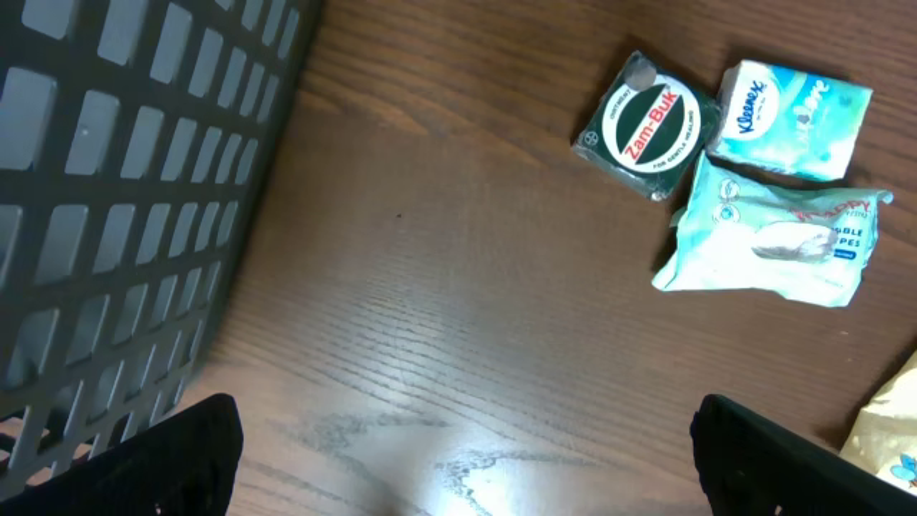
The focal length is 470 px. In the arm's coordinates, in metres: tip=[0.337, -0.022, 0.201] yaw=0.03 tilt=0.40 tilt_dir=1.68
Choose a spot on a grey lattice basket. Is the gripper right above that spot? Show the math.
Grey lattice basket: at (148, 80)
Where the gripper would land: (471, 291)
Error right in the image ≈ -0.106 m
Error up in the image ≈ 0.088 m
Image right, in the arm's axes = (cos(yaw), sin(yaw)) = (cos(0.03), sin(0.03)) = (1.000, 0.030)
Image up, in the arm's axes = (-sin(yaw), cos(yaw)) = (-0.030, 1.000)
Move = error right × image right + error up × image up = -0.106 × (1.000, 0.030) + 0.088 × (-0.030, 1.000) = (-0.109, 0.085) m
New position = tip + move = (0.337, -0.022) + (-0.109, 0.085) = (0.228, 0.063) m
Length of the move = √((-0.109)² + 0.085²) = 0.138 m
Lined up (within 0.02 m)? 0.138 ≥ 0.02, so no
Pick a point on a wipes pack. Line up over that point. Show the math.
Wipes pack: at (775, 238)
Where the gripper would land: (471, 291)
Error right in the image ≈ 0.170 m
Error up in the image ≈ 0.036 m
Image right, in the arm's axes = (cos(yaw), sin(yaw)) = (cos(0.03), sin(0.03)) = (1.000, 0.030)
Image up, in the arm's axes = (-sin(yaw), cos(yaw)) = (-0.030, 1.000)
Move = error right × image right + error up × image up = 0.170 × (1.000, 0.030) + 0.036 × (-0.030, 1.000) = (0.169, 0.041) m
New position = tip + move = (0.337, -0.022) + (0.169, 0.041) = (0.506, 0.019) m
Length of the move = √(0.169² + 0.041²) = 0.174 m
Lined up already (within 0.02 m)? 0.174 ≥ 0.02, so no
